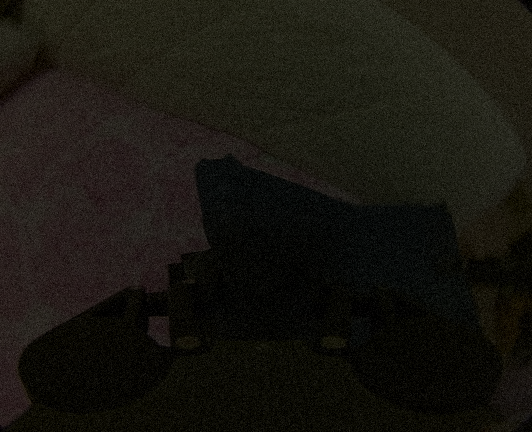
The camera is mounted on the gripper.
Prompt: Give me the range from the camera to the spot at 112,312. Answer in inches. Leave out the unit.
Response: 2.9

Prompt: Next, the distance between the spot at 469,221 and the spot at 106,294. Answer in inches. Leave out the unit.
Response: 23.5

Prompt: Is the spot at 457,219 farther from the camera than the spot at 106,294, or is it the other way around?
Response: spot at 457,219

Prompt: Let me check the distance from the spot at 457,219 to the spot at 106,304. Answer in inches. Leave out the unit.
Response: 20.7

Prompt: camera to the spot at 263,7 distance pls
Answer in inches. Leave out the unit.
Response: 7.6

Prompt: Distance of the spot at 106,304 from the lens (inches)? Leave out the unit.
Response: 2.9

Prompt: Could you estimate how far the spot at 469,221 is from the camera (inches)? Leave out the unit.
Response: 14.8

